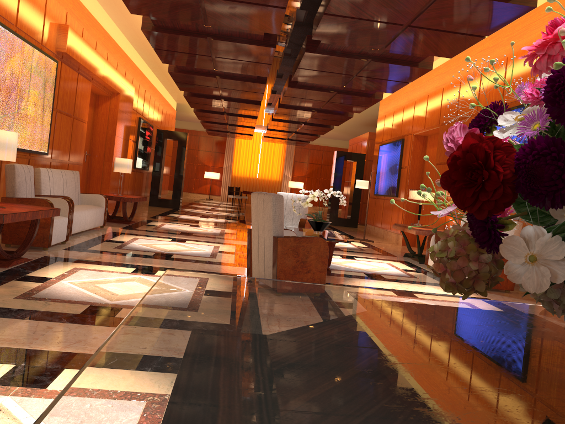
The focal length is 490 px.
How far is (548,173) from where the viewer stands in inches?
22.1

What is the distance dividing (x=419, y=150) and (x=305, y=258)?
7739 millimetres

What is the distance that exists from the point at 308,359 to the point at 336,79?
926 centimetres

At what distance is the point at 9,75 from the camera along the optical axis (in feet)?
19.8

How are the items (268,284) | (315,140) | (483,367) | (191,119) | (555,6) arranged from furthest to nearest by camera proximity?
(315,140)
(191,119)
(555,6)
(268,284)
(483,367)

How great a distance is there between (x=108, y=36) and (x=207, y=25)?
3.69 meters

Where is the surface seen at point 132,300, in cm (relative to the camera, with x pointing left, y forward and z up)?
(120, 391, -86)

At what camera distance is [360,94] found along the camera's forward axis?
1102 cm

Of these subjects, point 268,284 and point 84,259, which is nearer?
point 268,284

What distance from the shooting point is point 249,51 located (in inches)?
328

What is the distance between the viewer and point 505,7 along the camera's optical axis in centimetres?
540

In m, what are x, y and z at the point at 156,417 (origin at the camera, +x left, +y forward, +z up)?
(0.14, 0.54, -0.25)

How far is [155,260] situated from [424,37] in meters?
4.60

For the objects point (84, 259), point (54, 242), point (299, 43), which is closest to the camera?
point (84, 259)

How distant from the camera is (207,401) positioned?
1.96ft

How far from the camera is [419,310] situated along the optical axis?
1242 mm

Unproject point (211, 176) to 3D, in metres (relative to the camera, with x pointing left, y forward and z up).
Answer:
(3.84, 26.27, 0.83)

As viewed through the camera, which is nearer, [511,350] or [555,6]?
[511,350]

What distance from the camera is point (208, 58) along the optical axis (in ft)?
29.8

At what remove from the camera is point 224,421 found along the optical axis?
0.55m

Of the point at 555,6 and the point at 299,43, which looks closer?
the point at 555,6

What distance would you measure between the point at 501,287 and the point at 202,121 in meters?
14.9

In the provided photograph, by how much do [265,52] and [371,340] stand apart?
7.83 meters
